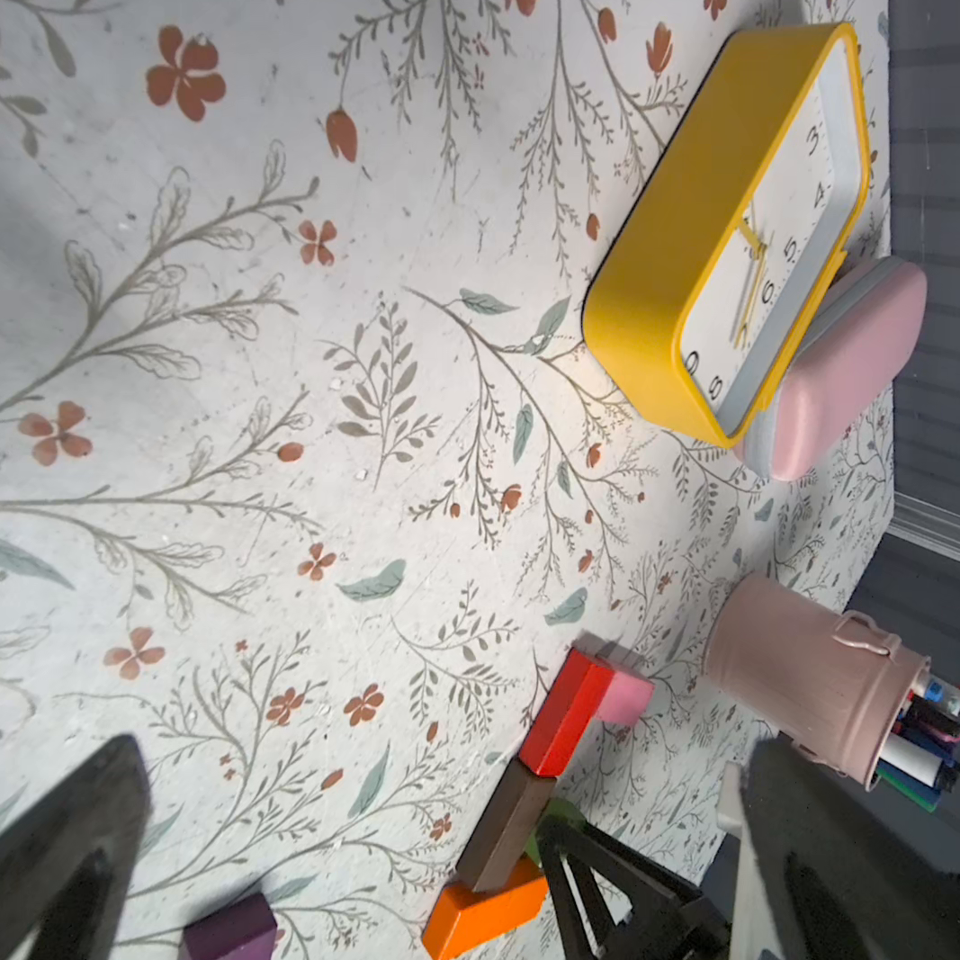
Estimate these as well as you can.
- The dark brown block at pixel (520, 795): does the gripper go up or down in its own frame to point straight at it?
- Down.
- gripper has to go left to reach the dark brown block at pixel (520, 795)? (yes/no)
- No.
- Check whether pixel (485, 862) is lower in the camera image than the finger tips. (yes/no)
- Yes.
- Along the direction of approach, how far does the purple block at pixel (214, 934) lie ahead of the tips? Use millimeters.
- Around 46 millimeters.
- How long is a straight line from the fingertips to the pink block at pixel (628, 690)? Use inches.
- Around 11.1 inches.
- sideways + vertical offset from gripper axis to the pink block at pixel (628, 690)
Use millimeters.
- Right by 101 millimeters, down by 191 millimeters.
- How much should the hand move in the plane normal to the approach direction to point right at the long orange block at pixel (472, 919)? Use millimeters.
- Right by 11 millimeters, down by 256 millimeters.
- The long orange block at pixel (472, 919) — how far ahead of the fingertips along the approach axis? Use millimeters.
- Around 104 millimeters.
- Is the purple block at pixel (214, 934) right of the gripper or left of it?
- Left.
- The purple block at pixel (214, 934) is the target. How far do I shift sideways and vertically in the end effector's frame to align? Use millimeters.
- Left by 79 millimeters, down by 145 millimeters.
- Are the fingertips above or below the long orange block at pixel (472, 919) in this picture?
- Above.
